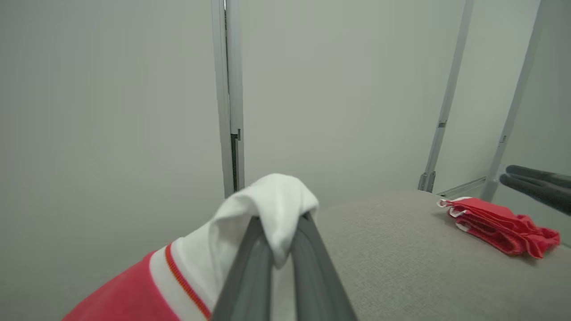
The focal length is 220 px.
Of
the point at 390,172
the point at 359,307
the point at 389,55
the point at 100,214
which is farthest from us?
the point at 390,172

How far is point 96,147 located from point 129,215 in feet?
0.638

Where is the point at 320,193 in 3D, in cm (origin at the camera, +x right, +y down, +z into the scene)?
(13.2, 9.1, 86.8)

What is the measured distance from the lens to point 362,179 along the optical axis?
0.957m

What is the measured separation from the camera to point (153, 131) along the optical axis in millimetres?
547

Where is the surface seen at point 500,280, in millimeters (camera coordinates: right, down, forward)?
(310, 161, 303)

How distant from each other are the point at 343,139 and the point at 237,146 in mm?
402

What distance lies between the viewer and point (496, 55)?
105.9cm

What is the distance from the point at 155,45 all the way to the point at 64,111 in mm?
244

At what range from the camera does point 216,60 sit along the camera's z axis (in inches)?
22.09

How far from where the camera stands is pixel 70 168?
48.8cm

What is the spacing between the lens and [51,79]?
42.7cm

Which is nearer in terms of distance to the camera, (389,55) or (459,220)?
(459,220)

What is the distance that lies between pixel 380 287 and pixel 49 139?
70.0 cm

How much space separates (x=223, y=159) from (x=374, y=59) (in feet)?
2.052

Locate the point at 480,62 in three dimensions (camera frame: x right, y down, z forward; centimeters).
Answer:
(94.0, -52.6, 102.4)

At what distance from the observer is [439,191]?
4.082 ft

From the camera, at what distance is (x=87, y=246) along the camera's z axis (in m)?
0.556

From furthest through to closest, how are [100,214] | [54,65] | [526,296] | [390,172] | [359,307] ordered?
[390,172] → [100,214] → [54,65] → [526,296] → [359,307]

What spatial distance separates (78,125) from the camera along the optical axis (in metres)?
0.472

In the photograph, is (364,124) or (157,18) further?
(364,124)

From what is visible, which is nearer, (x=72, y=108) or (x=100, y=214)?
(x=72, y=108)

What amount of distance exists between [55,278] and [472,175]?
1.993 meters
